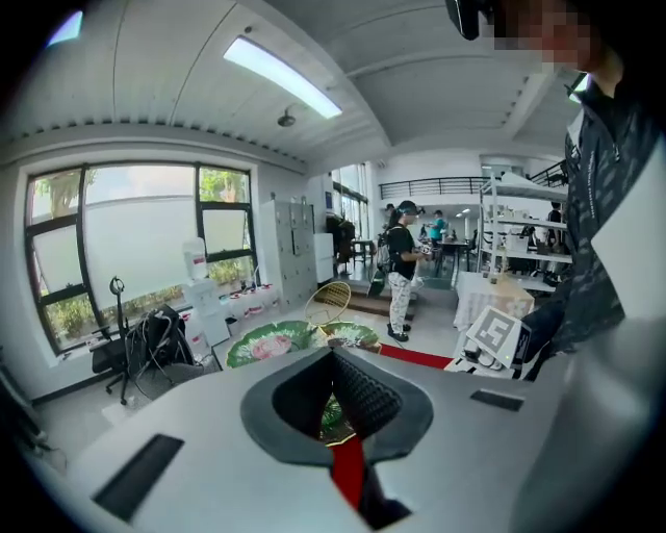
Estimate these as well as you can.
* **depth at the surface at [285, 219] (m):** 2.4
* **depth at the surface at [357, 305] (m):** 2.6
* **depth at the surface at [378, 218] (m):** 5.2
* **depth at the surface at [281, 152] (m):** 2.5
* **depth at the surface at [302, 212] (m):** 2.7
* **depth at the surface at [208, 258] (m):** 2.1
